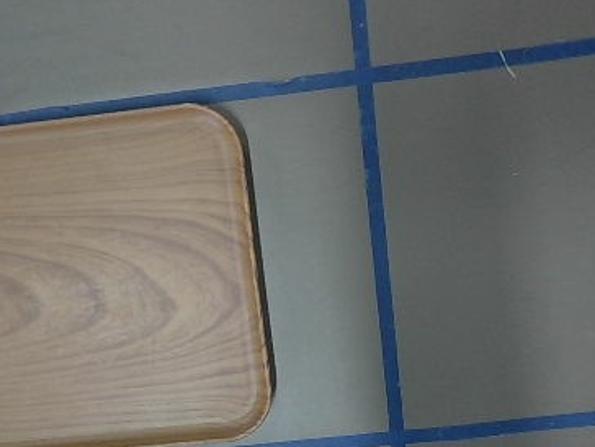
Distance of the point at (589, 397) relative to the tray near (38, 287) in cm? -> approx. 37.4 centimeters
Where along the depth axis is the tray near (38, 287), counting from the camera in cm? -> approx. 49.5 centimeters
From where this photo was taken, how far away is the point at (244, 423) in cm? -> approx. 50.6 centimeters
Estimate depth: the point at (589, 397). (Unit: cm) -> approx. 51.1 centimeters
